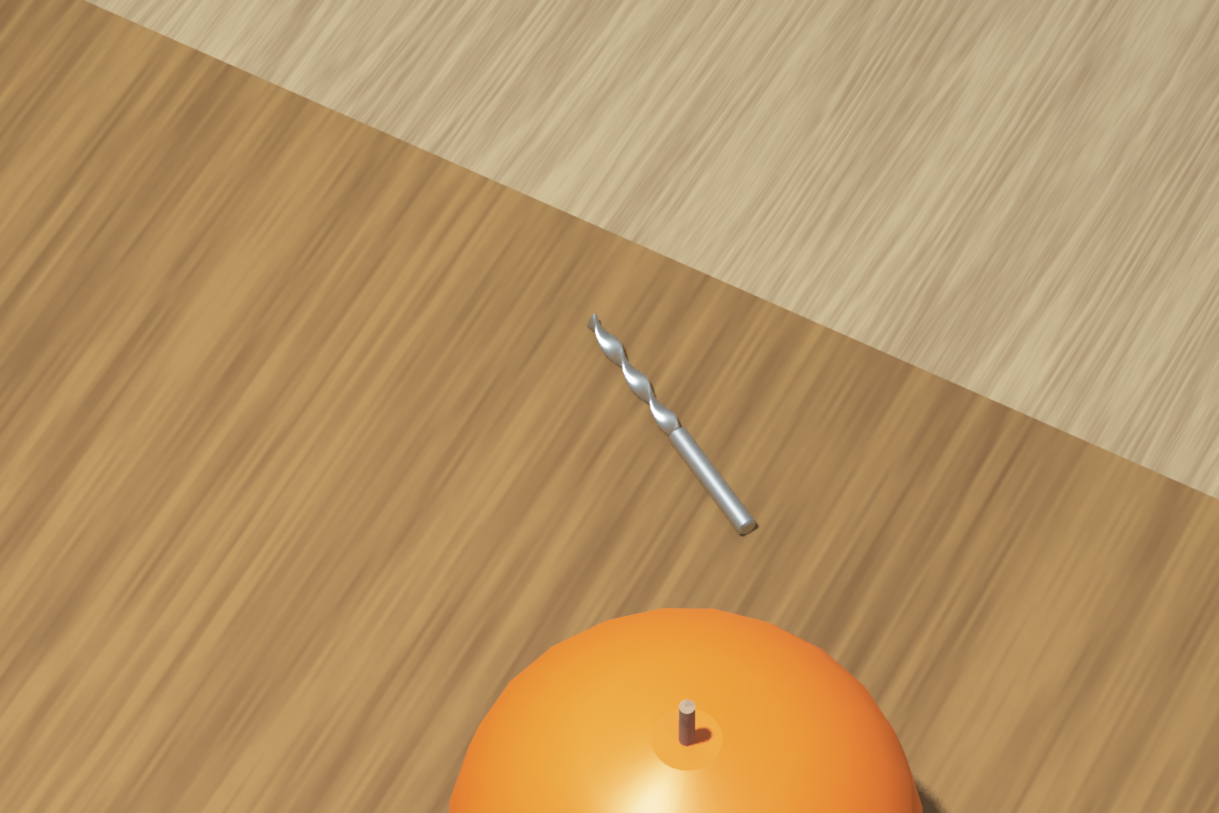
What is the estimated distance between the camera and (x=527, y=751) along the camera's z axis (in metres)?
0.651

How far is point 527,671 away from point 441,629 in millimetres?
68

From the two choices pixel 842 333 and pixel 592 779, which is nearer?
pixel 592 779

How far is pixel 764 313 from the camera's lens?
77.2cm

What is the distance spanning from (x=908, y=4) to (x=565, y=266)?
90 mm

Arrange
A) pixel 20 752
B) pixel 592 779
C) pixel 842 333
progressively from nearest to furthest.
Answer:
pixel 592 779, pixel 20 752, pixel 842 333

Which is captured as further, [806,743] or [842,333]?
[842,333]

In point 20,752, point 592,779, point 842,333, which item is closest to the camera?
point 592,779

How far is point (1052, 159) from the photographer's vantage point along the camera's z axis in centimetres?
79.1

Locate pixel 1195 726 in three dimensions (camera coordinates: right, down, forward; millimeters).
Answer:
(101, 55, 724)

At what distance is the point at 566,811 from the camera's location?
0.643m

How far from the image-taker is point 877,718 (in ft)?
2.179

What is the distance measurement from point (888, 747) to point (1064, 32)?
0.649ft

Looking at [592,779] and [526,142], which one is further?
[526,142]

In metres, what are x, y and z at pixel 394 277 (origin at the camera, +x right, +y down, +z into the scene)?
(-0.040, -0.024, 0.777)

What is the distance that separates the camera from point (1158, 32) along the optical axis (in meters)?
0.808

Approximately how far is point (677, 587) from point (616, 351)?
0.162 ft

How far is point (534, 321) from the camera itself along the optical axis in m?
0.772

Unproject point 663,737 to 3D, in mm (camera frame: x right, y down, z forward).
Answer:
(8, 51, 644)

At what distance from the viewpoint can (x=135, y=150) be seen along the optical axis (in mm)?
794

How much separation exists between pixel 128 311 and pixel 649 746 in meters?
0.175

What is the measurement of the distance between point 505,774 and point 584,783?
1.6cm

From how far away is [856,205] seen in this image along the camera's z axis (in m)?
0.786
